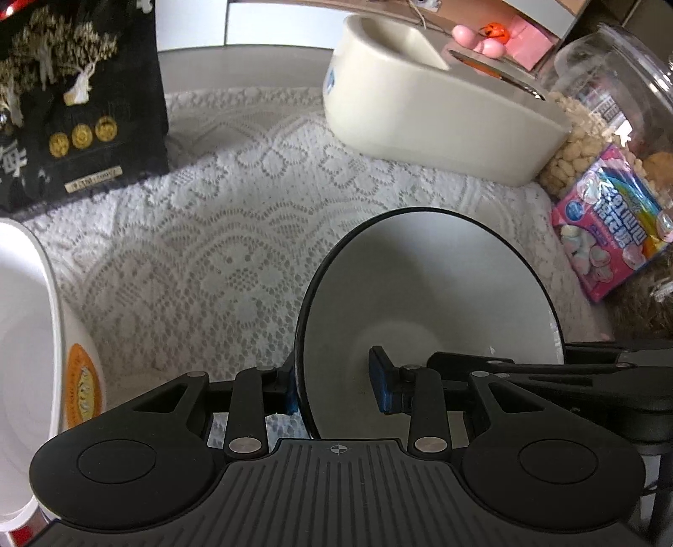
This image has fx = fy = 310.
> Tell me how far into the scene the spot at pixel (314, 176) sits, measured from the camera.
9.5 inches
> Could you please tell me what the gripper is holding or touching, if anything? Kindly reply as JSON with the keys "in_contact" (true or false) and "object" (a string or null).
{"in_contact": true, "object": "white bowl-like dish with a black rim"}
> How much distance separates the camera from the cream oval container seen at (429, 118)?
8.6 inches
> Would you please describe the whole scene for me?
A black gripper is in the foreground of a tabletop covered with a white lace cloth. Around it are several items, including a white container on the left, a dark printed package, a cream container at the back, and a clear jar with a colourful packet beside it on the right. A white dish with a black rim stands tilted up between the gripper's fingers.
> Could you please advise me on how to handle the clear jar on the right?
Please grip it gently and keep it upright so that its contents don't spill.
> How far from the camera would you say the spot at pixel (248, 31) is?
39.9 inches
